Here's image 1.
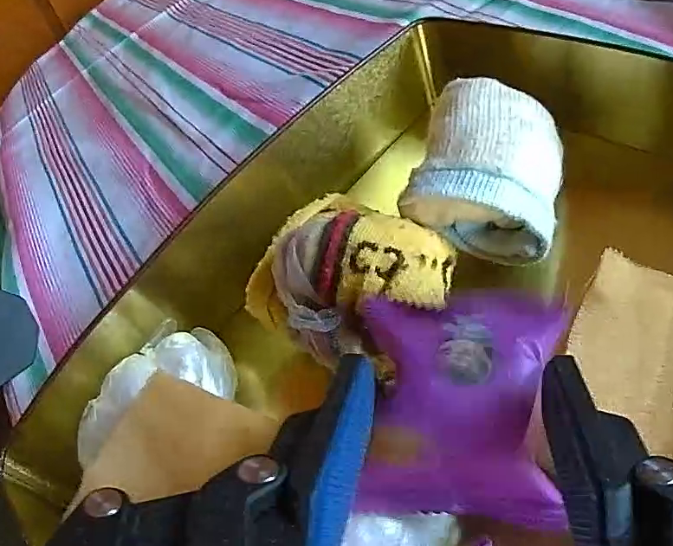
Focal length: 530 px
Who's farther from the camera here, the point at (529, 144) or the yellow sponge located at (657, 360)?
the point at (529, 144)
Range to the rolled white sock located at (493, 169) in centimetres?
17.0 cm
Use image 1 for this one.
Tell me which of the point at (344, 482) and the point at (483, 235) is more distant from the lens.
the point at (483, 235)
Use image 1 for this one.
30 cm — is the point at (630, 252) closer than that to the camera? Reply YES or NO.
YES
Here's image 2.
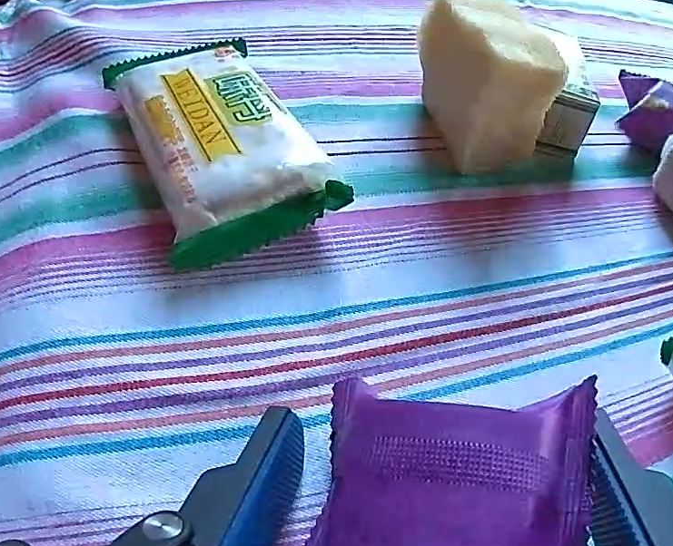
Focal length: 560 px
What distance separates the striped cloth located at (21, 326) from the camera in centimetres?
14.2 cm
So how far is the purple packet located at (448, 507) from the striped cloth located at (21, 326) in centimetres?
12.5 cm
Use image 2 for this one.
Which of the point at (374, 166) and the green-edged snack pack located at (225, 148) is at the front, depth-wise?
the green-edged snack pack located at (225, 148)
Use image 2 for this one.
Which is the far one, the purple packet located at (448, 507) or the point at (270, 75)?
the point at (270, 75)
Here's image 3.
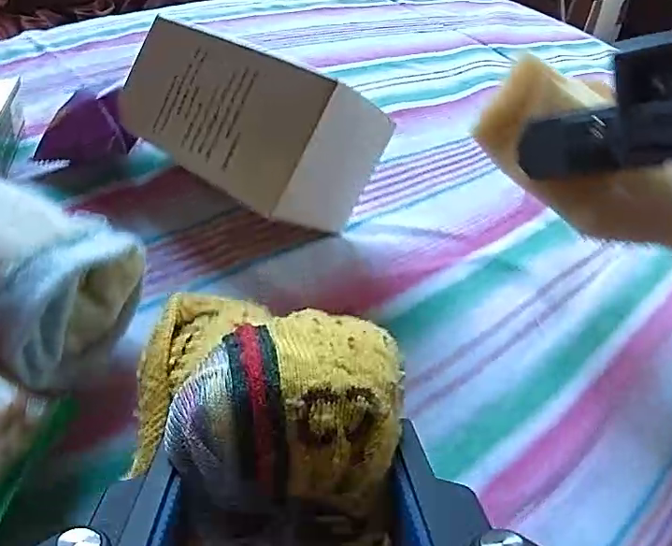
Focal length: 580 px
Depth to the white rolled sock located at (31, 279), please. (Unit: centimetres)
12.8 cm
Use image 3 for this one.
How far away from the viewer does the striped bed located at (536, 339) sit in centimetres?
19.3 cm
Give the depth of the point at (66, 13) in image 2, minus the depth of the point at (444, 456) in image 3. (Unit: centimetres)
11.6 cm
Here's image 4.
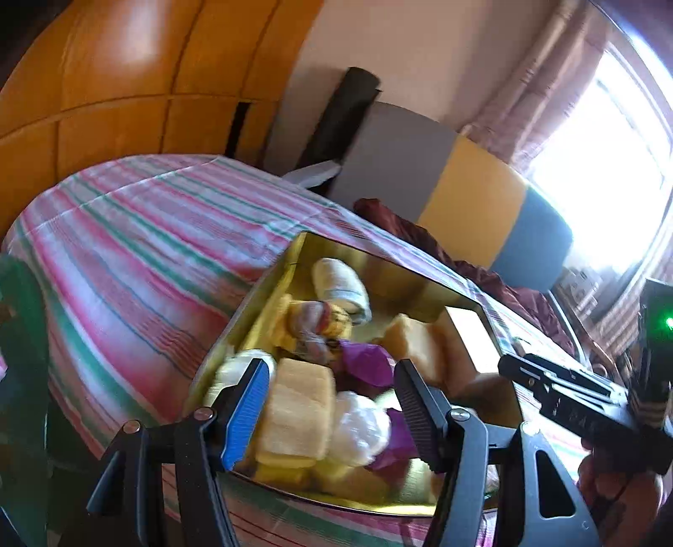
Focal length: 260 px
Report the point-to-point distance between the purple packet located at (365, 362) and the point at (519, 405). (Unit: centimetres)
17.2 cm
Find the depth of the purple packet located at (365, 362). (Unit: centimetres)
20.2 cm
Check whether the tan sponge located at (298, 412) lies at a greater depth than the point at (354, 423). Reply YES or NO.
NO
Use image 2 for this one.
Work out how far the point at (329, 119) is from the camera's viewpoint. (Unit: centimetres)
21.8 cm
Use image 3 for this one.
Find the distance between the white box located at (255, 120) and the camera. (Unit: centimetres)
18.8 cm
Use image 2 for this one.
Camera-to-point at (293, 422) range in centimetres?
11.4 cm
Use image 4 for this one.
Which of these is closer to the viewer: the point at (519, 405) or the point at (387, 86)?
the point at (519, 405)
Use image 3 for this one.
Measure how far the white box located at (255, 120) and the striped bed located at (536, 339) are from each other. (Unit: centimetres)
12.3 cm
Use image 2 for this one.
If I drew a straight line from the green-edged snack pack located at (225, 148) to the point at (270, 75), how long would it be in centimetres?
8.6 cm
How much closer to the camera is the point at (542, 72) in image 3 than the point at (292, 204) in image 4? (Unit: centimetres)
30.5 cm
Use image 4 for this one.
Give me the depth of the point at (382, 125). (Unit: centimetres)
86.8 cm
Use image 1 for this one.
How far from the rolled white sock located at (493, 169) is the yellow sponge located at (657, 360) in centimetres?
8.2 cm
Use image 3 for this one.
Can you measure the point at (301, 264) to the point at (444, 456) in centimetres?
8.9 cm
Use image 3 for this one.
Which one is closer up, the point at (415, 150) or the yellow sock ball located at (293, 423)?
the yellow sock ball located at (293, 423)
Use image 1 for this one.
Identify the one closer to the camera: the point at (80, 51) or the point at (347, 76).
the point at (347, 76)
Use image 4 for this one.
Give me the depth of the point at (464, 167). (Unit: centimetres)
84.3 cm
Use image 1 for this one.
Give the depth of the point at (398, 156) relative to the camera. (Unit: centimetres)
25.3 cm
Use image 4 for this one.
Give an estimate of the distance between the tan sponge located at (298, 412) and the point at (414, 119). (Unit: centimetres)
110.6 cm
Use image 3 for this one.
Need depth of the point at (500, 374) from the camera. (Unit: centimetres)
17.9 cm
